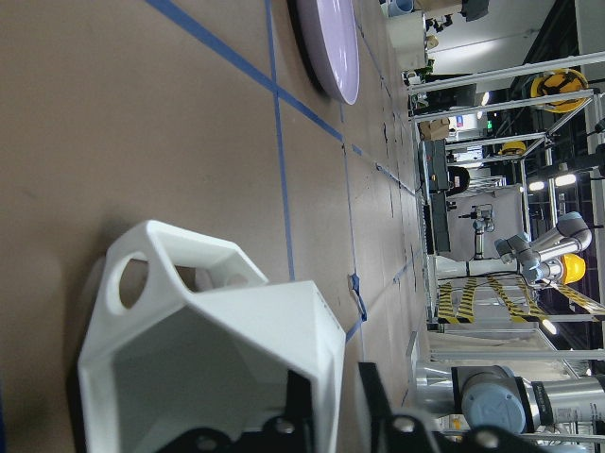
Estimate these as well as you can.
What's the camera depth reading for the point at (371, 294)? 67.8 cm
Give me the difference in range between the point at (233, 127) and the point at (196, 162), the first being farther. 4.4 cm
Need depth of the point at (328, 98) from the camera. 50.8 cm
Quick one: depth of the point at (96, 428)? 13.6 cm
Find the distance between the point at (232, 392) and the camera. 17.9 cm
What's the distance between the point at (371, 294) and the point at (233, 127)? 46.9 cm
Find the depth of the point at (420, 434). 10.9 cm
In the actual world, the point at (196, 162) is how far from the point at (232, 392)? 11.1 cm
